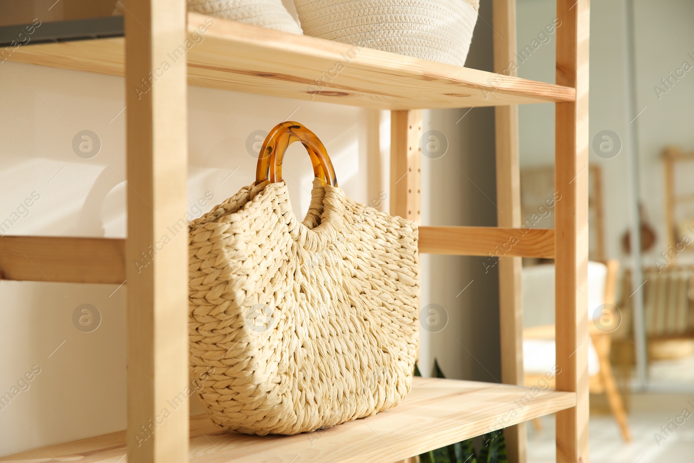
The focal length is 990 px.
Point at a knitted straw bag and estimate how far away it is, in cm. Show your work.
Position in the image: (300, 302)
Edges: (295, 124), (303, 430)
Size in pixels = √((303 − 295)² + (430 − 124)²) = 306 px
True size ≈ 37.0 cm
Distance from the camera = focal length × true size / size in pixels = 990 × 37.0 / 306 = 119.7 cm
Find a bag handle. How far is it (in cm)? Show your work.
Position in the image: (281, 146)
Edges: (260, 150), (329, 157)
Size in pixels = √((329 − 260)² + (157 − 150)²) = 69 px
True size ≈ 8.8 cm
Distance from the camera = focal length × true size / size in pixels = 990 × 8.8 / 69 = 126.3 cm
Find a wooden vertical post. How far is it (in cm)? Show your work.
Position in the image: (405, 164)
Edges: (405, 111), (405, 218)
Size in pixels = 218 − 111 = 107 px
True size ≈ 17.9 cm
Distance from the camera = focal length × true size / size in pixels = 990 × 17.9 / 107 = 165.6 cm
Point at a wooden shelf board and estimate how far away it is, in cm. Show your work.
Position in the image: (308, 71)
Edges: (21, 46), (574, 96)
Size in pixels = √((574 − 21)² + (96 − 46)²) = 555 px
True size ≈ 67.1 cm
Distance from the camera = focal length × true size / size in pixels = 990 × 67.1 / 555 = 119.7 cm
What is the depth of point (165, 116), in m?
0.978
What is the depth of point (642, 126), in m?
1.822
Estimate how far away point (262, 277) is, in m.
1.147
